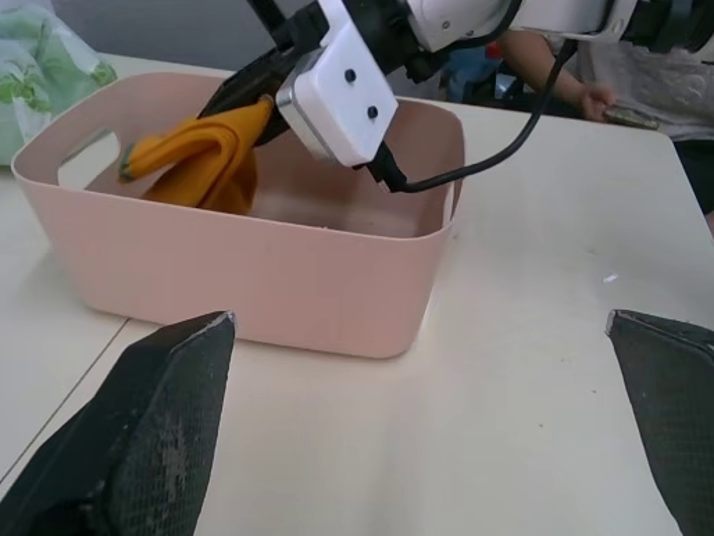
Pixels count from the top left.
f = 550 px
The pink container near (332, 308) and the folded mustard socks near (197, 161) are 4.3 inches apart.
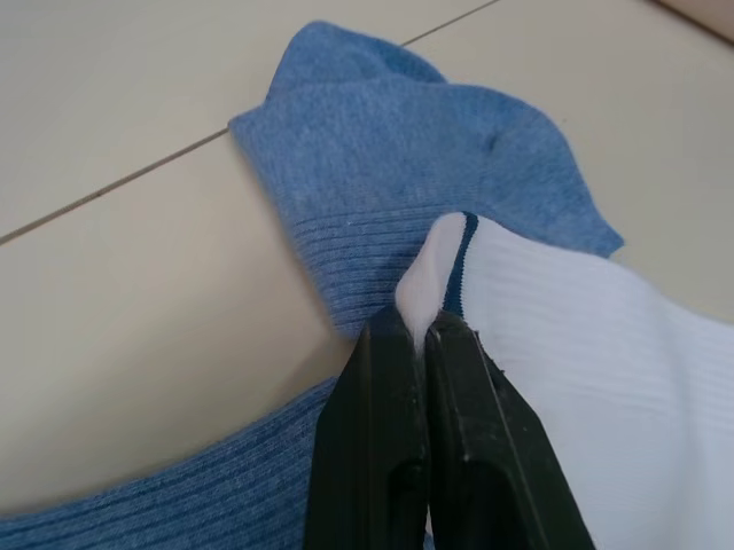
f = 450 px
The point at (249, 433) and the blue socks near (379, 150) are 3.2 inches apart.
